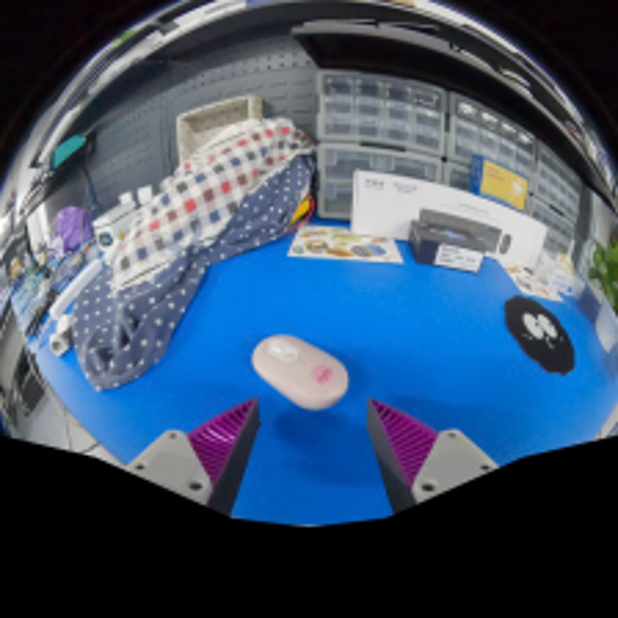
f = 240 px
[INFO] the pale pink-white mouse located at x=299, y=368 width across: 2.2 inches
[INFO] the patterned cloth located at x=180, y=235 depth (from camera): 13.8 inches
